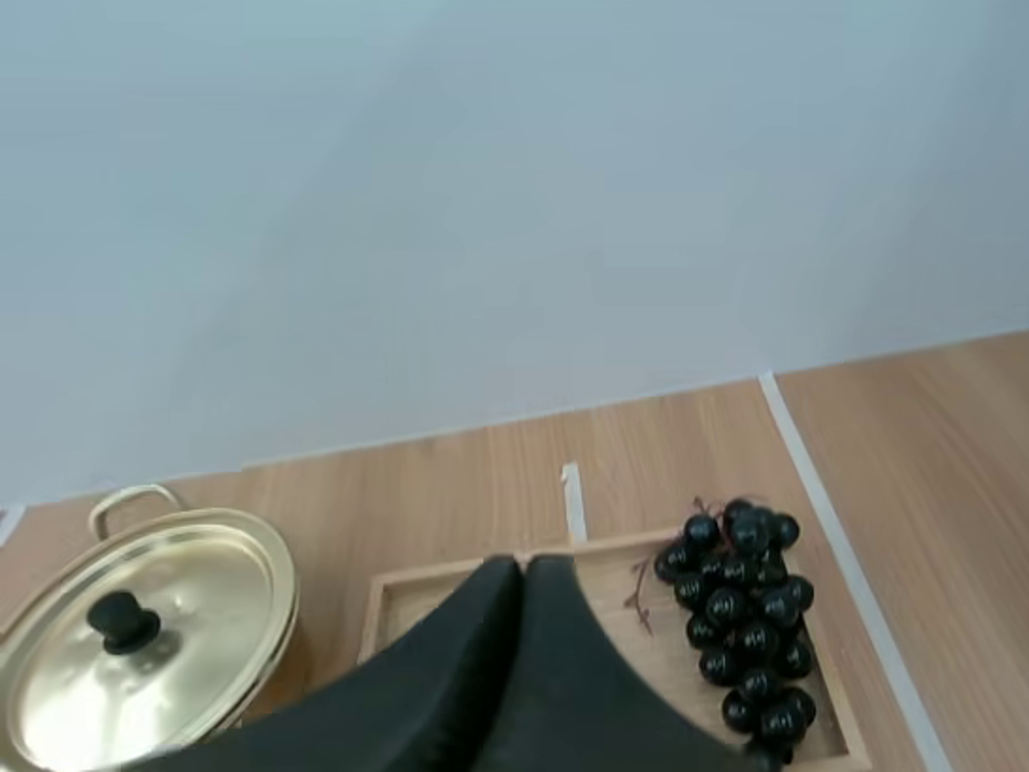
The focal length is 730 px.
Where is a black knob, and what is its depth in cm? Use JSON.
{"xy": [119, 618], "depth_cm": 37.2}
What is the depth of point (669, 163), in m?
0.460
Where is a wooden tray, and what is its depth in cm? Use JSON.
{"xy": [827, 767], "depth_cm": 34.1}
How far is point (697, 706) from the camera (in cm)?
38.8
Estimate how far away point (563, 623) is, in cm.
9.2
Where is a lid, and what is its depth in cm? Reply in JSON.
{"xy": [161, 631], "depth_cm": 38.9}
